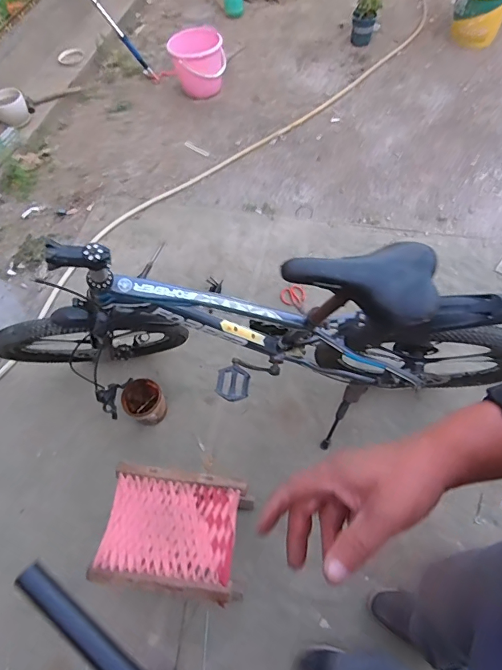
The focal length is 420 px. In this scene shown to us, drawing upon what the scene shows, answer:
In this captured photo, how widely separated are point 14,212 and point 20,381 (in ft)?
2.912

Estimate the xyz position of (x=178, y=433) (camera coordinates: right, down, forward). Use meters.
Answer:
(-0.230, 0.313, 1.337)

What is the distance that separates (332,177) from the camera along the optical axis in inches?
77.37

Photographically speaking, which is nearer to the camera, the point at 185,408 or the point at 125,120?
the point at 185,408

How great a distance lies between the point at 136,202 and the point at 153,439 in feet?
3.703

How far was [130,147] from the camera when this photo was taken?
2.146 m

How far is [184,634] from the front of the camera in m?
1.081

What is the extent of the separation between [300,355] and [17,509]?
97.1 cm

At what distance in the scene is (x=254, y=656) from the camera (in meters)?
1.039

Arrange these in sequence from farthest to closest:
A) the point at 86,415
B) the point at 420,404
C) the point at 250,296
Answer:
1. the point at 250,296
2. the point at 86,415
3. the point at 420,404

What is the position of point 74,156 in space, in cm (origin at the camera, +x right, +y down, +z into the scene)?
(-91.8, -93.0, 218.5)

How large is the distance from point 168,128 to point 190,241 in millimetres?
932

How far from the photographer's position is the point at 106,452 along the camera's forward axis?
4.608 ft

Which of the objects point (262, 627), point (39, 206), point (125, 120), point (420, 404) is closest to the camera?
point (262, 627)

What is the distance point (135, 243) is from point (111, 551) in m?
1.211

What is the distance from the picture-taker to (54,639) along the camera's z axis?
1086mm

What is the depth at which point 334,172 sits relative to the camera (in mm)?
1968

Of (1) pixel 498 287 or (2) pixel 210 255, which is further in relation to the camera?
(2) pixel 210 255

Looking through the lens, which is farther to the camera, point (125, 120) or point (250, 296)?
point (125, 120)

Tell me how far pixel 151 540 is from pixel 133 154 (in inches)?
73.81

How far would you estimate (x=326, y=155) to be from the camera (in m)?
2.034

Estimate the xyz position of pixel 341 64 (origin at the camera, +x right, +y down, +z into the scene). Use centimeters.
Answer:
(50.8, -150.7, 234.5)

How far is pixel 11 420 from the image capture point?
138.6 centimetres
